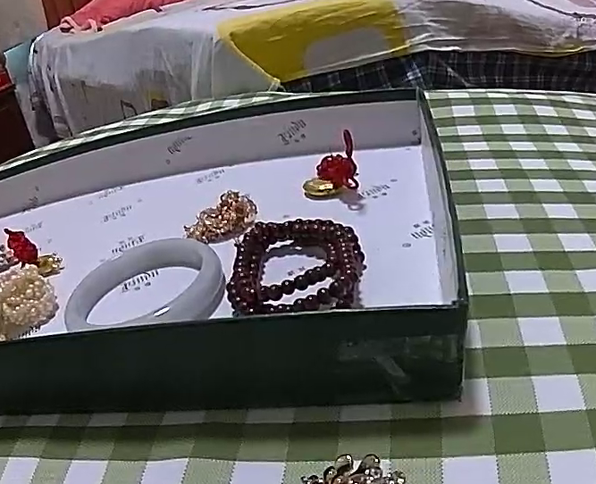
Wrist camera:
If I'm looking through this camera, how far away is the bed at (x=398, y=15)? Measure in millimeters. about 612 mm
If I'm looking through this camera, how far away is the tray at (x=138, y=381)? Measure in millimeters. about 160 mm
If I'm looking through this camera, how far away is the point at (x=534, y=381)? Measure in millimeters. about 149 mm
